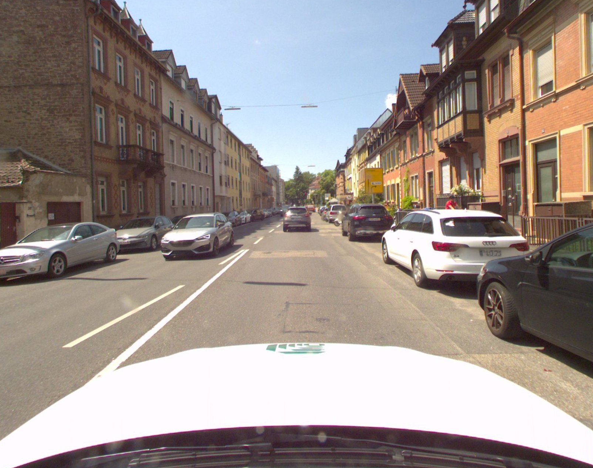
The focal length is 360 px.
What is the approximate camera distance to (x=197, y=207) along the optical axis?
33728mm

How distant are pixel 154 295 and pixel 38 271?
4.05 meters

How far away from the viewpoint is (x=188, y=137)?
31026 mm

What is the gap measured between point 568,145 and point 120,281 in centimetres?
1350

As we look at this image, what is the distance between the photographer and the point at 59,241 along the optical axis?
36.8ft

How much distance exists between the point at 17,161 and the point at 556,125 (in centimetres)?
2163

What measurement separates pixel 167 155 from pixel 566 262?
2704cm

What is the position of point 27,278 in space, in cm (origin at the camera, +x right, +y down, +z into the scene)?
(-649, 105, 867)

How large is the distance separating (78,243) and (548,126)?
50.0 ft

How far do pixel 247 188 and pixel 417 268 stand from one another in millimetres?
57083

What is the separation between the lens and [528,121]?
13.0 metres

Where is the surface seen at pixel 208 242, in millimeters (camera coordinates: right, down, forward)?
(-2955, 269, 11948)

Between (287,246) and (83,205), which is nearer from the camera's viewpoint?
(287,246)

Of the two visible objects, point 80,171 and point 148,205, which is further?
point 148,205

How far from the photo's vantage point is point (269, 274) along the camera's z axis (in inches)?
332

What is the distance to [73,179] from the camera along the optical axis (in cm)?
1593

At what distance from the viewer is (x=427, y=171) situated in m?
24.7

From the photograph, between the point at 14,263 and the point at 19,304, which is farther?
the point at 14,263

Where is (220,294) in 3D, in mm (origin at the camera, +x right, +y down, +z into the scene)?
(-1422, 1086, 6705)

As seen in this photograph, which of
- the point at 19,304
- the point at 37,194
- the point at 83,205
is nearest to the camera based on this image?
the point at 19,304

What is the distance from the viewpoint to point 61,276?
932 centimetres

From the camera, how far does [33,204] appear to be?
44.8 feet

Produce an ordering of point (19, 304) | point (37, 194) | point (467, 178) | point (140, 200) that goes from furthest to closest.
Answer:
point (140, 200) → point (467, 178) → point (37, 194) → point (19, 304)
